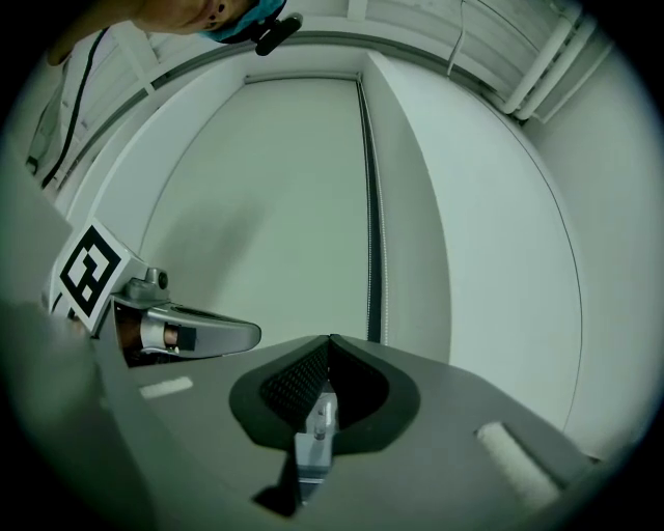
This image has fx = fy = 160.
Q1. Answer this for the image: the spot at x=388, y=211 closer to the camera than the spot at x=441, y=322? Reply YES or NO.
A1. NO

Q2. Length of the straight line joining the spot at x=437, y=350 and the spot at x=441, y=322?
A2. around 1.4 inches

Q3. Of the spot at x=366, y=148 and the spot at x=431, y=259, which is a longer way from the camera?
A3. the spot at x=366, y=148

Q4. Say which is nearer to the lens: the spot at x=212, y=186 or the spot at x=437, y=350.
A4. the spot at x=437, y=350

